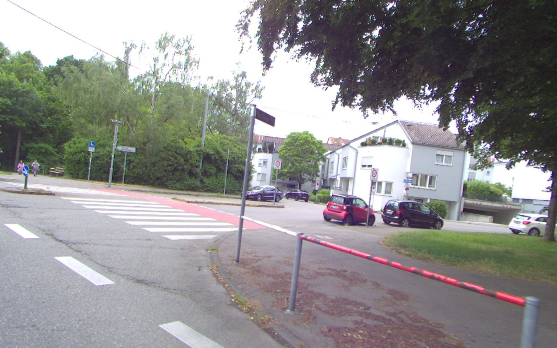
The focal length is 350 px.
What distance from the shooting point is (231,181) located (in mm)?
35153

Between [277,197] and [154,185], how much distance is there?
11074mm

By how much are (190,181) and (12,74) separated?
30.9m

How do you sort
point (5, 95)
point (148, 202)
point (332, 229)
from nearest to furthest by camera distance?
point (332, 229) → point (148, 202) → point (5, 95)

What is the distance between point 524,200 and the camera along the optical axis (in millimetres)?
40647

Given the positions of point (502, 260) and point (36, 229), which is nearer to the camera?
point (36, 229)

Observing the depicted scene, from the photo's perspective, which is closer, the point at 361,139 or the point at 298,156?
the point at 361,139

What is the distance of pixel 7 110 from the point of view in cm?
3697

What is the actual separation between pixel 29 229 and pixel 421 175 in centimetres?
3683

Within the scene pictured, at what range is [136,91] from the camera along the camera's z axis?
3028 cm

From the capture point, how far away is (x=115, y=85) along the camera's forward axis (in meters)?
28.2

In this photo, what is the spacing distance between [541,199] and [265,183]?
43792 millimetres

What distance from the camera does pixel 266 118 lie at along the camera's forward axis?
733 cm

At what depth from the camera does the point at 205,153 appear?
3231 centimetres

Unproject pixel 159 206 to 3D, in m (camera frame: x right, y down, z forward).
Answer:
(-5.12, 1.36, 15.13)

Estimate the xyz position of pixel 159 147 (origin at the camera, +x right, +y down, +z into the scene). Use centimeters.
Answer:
(-995, -210, 2946)

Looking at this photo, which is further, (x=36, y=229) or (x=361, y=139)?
(x=361, y=139)

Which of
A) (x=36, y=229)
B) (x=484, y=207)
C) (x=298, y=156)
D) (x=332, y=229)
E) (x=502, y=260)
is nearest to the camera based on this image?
(x=36, y=229)

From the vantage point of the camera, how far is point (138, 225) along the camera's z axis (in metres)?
9.87

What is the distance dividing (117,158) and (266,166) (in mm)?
41983

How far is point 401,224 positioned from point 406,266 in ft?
44.1

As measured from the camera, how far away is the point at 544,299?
5916 mm

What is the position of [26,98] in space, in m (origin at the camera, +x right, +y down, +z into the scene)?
(-26.76, -7.69, 37.88)
